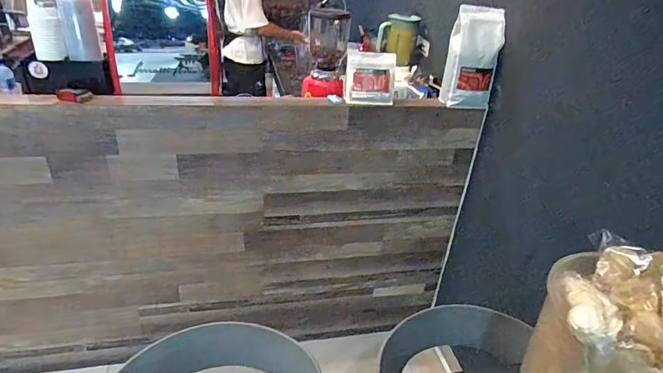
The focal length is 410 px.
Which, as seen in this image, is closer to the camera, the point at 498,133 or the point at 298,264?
the point at 498,133

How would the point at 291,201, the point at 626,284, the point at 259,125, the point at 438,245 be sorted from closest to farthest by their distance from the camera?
the point at 626,284
the point at 259,125
the point at 291,201
the point at 438,245

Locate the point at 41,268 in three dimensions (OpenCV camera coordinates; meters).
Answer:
(-1.032, 0.292, 1.467)

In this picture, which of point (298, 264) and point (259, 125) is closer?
point (259, 125)

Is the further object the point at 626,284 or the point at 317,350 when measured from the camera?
the point at 317,350

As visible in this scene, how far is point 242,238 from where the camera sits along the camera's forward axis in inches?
57.95

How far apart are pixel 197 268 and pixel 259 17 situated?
1.70 m

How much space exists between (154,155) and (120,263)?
47.1cm

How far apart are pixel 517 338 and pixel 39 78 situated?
1.47 meters

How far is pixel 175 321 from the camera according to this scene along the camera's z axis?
1625 mm

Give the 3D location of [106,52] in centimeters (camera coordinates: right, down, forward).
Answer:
(-66.2, -39.5, 121.3)

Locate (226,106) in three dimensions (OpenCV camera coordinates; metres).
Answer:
(-0.329, -0.250, 1.287)

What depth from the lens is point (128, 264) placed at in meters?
1.47

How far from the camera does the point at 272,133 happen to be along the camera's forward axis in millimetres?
1343

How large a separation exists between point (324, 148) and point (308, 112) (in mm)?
143

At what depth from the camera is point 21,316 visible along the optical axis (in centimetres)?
154.7

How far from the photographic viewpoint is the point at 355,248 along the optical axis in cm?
161.7

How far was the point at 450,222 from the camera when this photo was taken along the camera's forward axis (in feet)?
5.26

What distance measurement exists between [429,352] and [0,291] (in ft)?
5.46

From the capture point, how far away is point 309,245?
1.57m

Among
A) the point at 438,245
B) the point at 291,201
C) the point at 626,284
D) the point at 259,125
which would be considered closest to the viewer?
the point at 626,284

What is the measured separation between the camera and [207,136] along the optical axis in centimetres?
131.0

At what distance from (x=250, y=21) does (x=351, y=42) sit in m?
0.72
